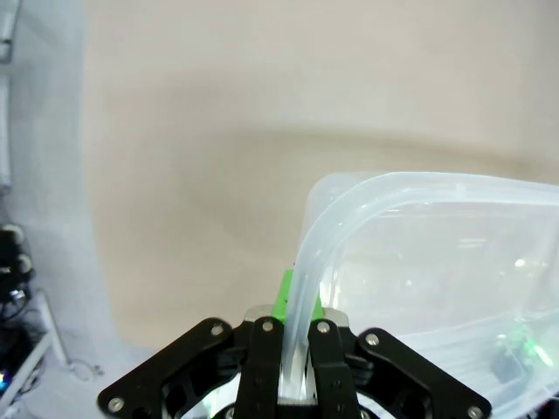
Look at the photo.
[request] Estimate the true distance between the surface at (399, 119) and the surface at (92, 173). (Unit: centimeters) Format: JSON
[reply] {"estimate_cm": 29.8}
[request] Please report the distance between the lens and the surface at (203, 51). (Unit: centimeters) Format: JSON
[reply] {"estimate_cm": 24.2}
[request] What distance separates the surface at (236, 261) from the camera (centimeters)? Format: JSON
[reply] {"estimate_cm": 30.9}
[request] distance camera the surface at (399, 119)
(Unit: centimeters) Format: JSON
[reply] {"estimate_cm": 27.4}
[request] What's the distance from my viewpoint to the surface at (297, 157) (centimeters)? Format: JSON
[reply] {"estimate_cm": 28.0}
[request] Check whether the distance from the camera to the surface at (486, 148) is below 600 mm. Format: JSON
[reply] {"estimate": true}
